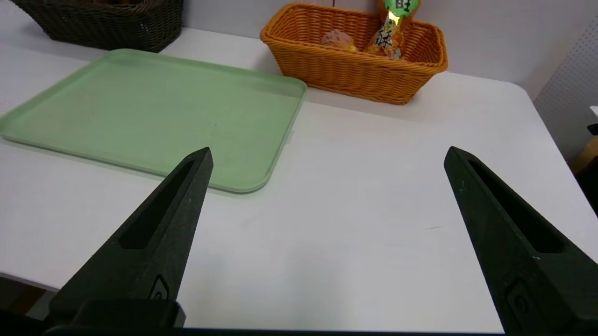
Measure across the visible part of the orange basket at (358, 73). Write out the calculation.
Actual size ~ 27.7 cm
Edges: (261, 38), (445, 69)
Apparent size = sqrt((445 - 261)**2 + (69 - 38)**2) = 187 px
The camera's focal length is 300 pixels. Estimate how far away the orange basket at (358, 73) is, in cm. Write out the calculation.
Depth = focal length * actual size / apparent size = 300 * 27.7 / 187 = 44.4 cm
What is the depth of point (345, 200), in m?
0.362
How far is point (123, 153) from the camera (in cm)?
39.2
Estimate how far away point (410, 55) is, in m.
0.581
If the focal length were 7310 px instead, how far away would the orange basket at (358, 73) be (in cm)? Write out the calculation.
Depth = focal length * actual size / apparent size = 7310 * 27.7 / 187 = 1082.8 cm
